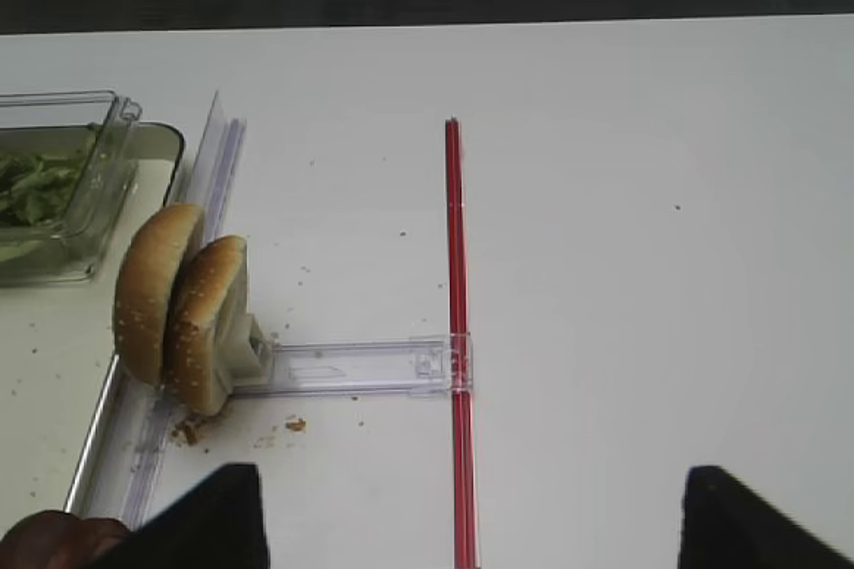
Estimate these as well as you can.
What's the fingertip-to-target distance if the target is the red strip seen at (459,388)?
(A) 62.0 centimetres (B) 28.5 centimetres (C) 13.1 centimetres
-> B
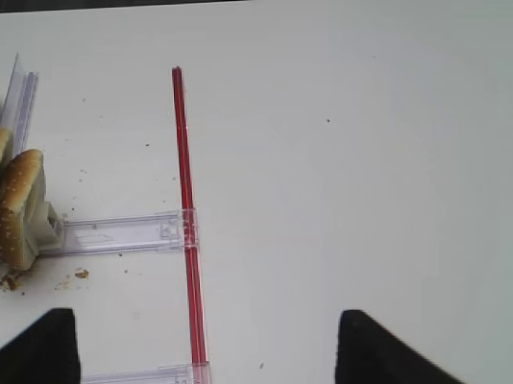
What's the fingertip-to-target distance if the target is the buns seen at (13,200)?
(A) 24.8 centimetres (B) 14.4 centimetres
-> A
